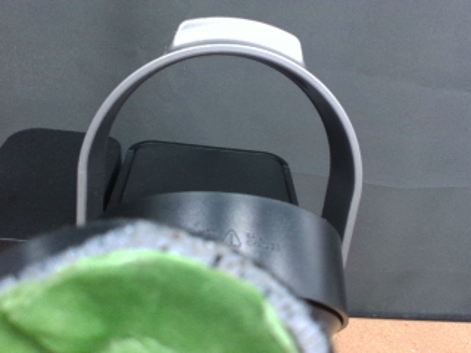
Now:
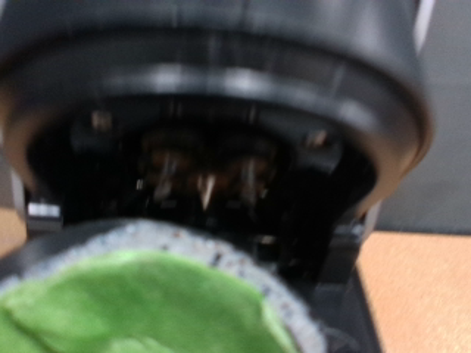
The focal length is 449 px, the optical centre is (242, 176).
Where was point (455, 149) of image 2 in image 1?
[417, 242]
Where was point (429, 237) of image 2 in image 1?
[399, 321]
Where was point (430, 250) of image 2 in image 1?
[400, 334]
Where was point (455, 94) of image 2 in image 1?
[413, 198]
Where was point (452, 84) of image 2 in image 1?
[409, 189]
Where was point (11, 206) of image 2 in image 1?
hidden
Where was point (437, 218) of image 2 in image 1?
[406, 303]
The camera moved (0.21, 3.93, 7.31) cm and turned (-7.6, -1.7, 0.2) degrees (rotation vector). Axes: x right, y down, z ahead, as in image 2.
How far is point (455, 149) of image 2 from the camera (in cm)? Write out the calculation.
Match in image 1: (417, 242)
Lens distortion: small
With the camera's turn undone = (417, 242) rotated by (7.6, 1.7, -0.2) degrees = (431, 182)
Parallax in y = 182 - 149 = 33 px
Pixels from centre = 182 - 176 = 6 px
Depth = (focal length · move down - pixels from centre · move ahead) / parallax = (449 · 3.93 - 6 · 7.31) / 33 = (1764.57 - 43.86) / 33 = 1720.71 / 33 = 52.1 cm
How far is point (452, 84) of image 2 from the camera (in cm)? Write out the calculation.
Match in image 1: (409, 189)
Lens distortion: small
With the camera's turn undone = (409, 189) rotated by (7.6, 1.7, -0.2) degrees = (425, 128)
Parallax in y = 128 - 84 = 44 px
Pixels from centre = 128 - 176 = -48 px
Depth = (focal length · move down - pixels from centre · move ahead) / parallax = (449 · 3.93 - (-48) · 7.31) / 44 = (1764.57 - (-350.88)) / 44 = 2115.45 / 44 = 48.1 cm
